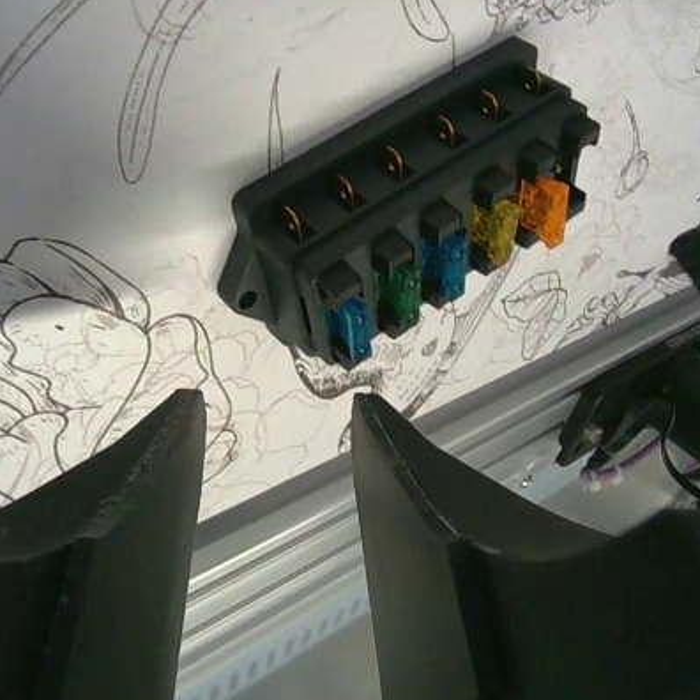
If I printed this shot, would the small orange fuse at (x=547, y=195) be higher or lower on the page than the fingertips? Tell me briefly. In the shot, the small orange fuse at (x=547, y=195) appears higher than the fingertips.
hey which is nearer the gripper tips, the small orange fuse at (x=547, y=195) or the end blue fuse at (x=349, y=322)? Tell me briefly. Looks like the end blue fuse.
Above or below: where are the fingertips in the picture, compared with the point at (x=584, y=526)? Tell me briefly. In the picture, the fingertips are above the point at (x=584, y=526).
